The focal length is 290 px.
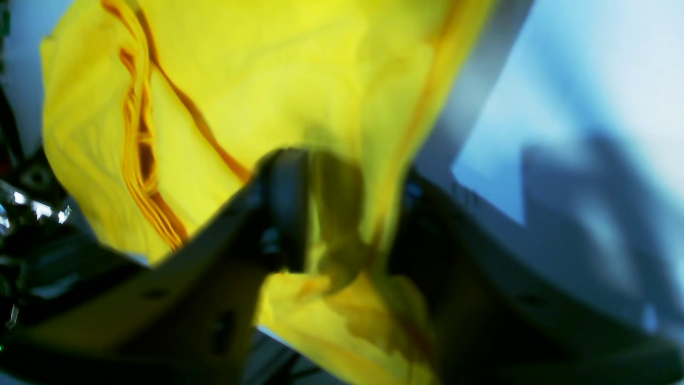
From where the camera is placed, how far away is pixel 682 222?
71mm

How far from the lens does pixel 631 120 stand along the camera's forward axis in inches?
2.78

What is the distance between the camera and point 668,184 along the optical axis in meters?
0.070

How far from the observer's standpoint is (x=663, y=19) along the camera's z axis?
0.062m

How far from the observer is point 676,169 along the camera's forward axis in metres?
0.069
